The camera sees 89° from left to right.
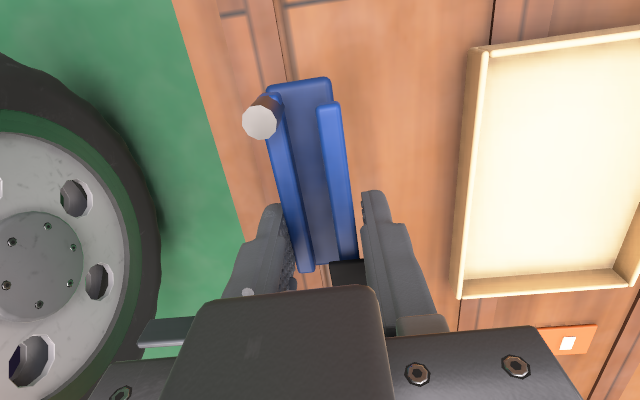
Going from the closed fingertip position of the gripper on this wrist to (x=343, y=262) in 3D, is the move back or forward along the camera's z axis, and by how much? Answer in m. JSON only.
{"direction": "back", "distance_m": 0.019}

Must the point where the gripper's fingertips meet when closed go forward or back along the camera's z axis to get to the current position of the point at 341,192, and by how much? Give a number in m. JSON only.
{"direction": "back", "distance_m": 0.031}

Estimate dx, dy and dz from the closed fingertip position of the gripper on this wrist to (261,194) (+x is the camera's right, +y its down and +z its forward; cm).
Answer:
(-4.6, -1.4, 7.9)

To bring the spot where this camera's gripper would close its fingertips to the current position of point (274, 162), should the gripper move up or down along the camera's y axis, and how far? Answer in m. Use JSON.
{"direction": "up", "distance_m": 0.025}

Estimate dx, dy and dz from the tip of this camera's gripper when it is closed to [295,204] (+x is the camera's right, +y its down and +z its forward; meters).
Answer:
(-0.014, -0.008, -0.018)

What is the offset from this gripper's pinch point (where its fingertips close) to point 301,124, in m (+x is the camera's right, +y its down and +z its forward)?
(-0.011, -0.040, -0.029)

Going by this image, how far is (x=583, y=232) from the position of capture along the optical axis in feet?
0.795

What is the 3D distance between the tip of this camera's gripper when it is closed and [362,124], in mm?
82

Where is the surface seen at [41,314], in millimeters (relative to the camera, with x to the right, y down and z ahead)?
(-220, 90, 257)

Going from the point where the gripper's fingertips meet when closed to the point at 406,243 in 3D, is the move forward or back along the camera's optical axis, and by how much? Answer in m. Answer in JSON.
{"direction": "back", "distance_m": 0.047}

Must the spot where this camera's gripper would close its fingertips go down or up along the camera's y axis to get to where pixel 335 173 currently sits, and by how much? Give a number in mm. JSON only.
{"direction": "up", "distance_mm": 20}

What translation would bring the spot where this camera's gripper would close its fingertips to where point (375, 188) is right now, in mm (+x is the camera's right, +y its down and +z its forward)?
(36, -19, 74)

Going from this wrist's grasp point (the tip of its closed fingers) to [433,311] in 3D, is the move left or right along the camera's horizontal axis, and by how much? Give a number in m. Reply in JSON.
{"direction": "right", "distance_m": 0.026}

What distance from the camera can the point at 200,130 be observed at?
380 mm

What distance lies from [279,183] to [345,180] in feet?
0.094

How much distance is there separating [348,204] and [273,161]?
3.4 centimetres

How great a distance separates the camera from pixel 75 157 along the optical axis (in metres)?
0.311

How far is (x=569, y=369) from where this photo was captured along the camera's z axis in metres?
0.330

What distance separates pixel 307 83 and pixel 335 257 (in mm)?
83

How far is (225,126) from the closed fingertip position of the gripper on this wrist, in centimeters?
10.3
